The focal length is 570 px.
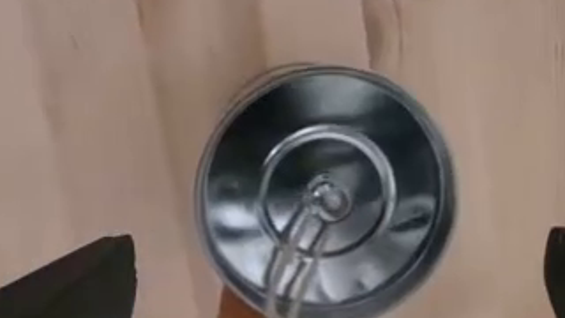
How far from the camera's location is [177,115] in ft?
0.807

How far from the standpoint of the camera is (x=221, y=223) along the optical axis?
0.553ft

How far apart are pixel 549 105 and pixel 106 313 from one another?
0.224 metres

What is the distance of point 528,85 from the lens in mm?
250

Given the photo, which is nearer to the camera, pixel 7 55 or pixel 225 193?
pixel 225 193

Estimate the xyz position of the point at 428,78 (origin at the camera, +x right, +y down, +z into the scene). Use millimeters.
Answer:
(64, -35, 248)

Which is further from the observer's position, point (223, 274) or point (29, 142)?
point (29, 142)

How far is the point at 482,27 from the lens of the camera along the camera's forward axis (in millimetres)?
245

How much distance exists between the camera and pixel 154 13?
0.781ft

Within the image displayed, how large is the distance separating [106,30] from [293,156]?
118mm

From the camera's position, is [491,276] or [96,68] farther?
[491,276]

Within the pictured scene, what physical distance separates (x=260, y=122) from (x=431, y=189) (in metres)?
0.054

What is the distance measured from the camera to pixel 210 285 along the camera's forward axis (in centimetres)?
26.0

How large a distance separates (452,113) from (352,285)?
11.1 centimetres

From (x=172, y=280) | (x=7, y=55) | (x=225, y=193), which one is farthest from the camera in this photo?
(x=172, y=280)

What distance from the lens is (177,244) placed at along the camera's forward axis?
256 mm

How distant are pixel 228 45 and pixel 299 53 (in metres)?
0.030

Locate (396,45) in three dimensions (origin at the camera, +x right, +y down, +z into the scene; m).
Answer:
(0.049, -0.049, 0.244)

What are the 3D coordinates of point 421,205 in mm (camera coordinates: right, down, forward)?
(42, 14, 171)

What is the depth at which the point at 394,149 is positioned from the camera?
167 mm

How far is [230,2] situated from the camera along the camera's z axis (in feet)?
0.783

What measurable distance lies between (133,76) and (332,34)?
0.086 metres

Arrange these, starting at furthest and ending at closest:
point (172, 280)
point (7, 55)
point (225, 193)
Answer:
point (172, 280), point (7, 55), point (225, 193)
